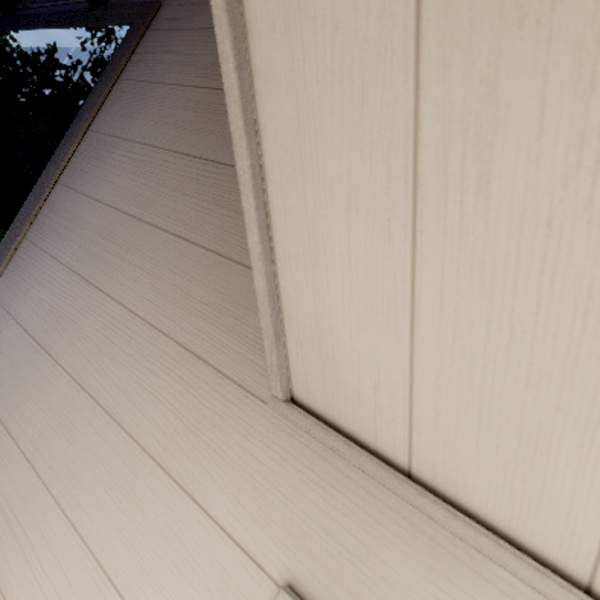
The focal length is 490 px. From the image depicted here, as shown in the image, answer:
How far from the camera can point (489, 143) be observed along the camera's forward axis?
43 cm

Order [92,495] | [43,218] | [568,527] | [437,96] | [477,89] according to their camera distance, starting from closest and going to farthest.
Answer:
[477,89] < [437,96] < [568,527] < [92,495] < [43,218]

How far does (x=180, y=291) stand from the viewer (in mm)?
1169

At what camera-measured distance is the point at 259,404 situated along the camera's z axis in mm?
963

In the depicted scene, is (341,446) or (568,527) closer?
(568,527)

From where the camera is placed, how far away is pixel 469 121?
43 cm

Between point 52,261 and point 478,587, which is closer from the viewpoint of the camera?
point 478,587

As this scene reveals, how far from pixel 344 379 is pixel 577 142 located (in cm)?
48

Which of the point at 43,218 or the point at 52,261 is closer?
the point at 52,261

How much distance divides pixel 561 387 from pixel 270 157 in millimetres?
427

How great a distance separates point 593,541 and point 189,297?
849 mm

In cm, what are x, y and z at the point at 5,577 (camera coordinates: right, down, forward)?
(-66, 61, 119)

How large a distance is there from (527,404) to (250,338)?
58cm

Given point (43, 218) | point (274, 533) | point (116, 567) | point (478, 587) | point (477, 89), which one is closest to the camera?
point (477, 89)

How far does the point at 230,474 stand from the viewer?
95 cm

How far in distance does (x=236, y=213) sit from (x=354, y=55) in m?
0.71

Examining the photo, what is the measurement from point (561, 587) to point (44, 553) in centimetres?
103

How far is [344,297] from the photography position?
0.67 metres

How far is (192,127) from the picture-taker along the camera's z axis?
1.35 metres

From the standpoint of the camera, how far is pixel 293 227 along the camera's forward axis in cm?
67

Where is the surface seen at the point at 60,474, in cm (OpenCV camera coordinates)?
(-56, 39, 120)

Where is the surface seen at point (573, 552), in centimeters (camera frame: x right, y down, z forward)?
(31, 28, 62)

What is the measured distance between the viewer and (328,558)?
82 centimetres
